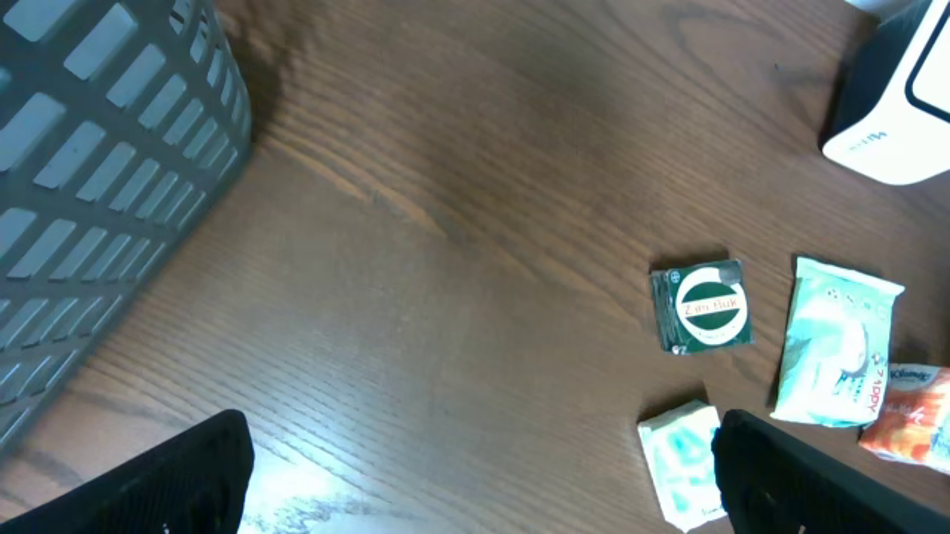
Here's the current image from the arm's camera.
| more distant: the grey slatted basket at pixel (126, 103) or the green packet at pixel (701, 303) | green packet |
| the green packet at pixel (701, 303) span across (mm) | 65 |
